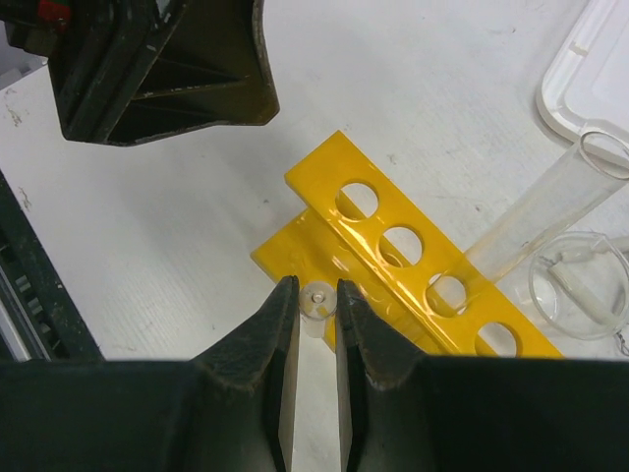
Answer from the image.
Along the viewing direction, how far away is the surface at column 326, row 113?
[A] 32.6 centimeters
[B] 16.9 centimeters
A
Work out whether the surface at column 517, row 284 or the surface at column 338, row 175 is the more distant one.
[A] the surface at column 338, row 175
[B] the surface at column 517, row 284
B
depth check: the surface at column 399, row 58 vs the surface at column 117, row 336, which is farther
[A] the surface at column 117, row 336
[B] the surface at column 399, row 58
B
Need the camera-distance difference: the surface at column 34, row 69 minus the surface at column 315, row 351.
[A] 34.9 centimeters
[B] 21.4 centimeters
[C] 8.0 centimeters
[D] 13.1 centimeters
C
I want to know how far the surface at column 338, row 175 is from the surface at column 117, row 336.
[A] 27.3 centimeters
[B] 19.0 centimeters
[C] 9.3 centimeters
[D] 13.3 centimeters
B
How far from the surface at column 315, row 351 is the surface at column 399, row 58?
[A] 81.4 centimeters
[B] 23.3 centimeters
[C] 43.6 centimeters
B
